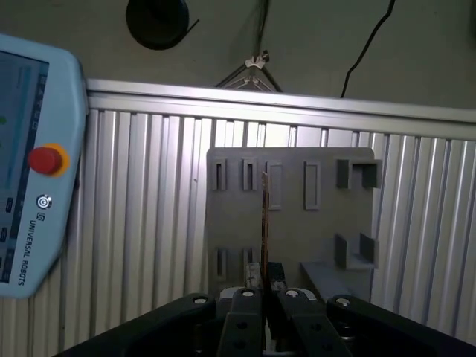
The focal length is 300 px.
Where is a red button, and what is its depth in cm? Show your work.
Location: (45, 160)
Edges: (45, 147), (45, 174)
Size in pixels = 174 - 147 = 27 px
Real size: about 2.8 cm
Distance from the camera = focal length * real size / size in pixels = 300 * 2.8 / 27 = 31.1 cm
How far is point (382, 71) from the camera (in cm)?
117.0
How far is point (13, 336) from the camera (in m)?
0.378
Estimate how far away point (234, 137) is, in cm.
36.4
